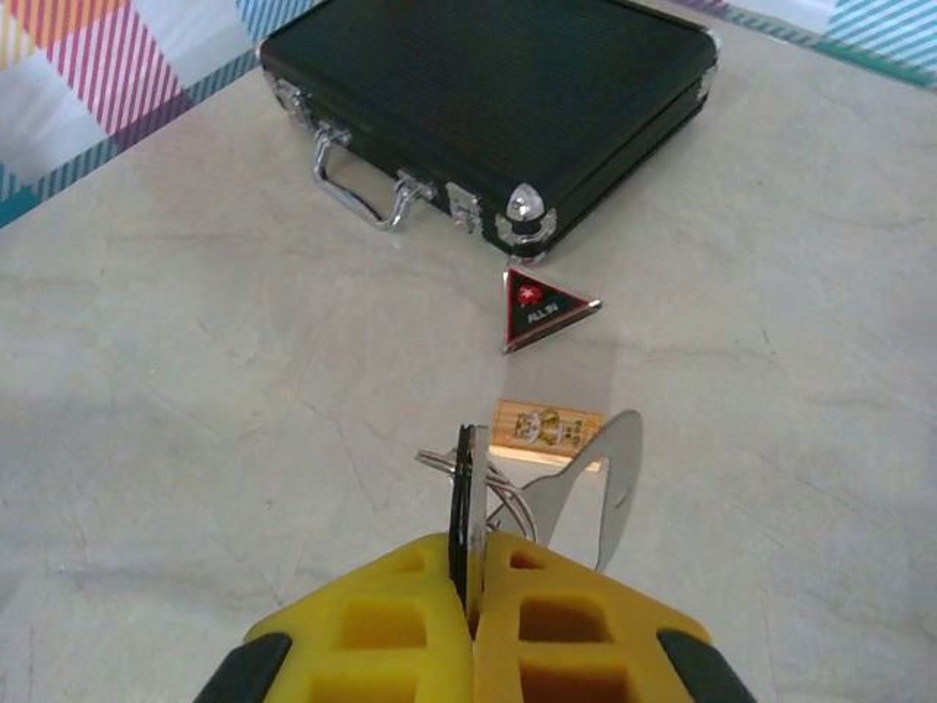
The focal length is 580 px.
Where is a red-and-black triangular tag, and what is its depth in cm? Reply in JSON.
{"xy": [542, 308], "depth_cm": 35.8}
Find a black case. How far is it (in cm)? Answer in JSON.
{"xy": [505, 110], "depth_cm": 36.8}
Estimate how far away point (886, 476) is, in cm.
28.8
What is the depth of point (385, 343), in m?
0.371
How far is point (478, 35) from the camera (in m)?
0.415
